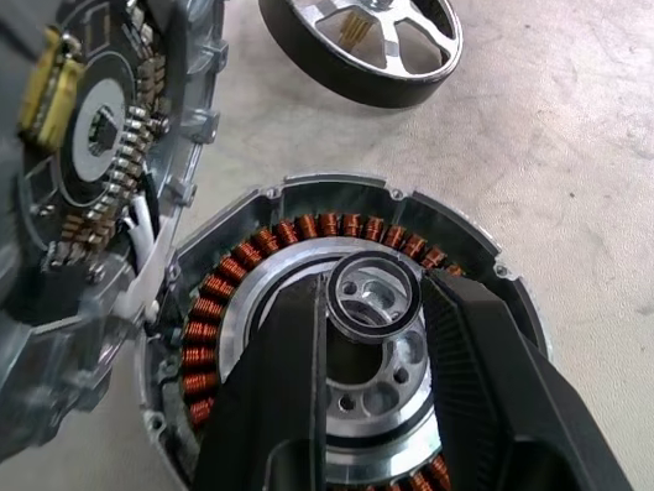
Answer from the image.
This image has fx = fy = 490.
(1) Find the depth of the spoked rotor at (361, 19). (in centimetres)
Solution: About 20.1 centimetres from the camera.
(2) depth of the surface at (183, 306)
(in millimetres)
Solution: Close to 126 millimetres.
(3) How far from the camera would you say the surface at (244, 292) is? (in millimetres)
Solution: Approximately 127 millimetres.
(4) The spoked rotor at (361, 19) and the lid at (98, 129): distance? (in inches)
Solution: roughly 6.1 inches
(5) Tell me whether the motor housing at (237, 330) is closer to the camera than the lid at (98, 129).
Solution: No.
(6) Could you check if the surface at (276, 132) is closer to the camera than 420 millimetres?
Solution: Yes.
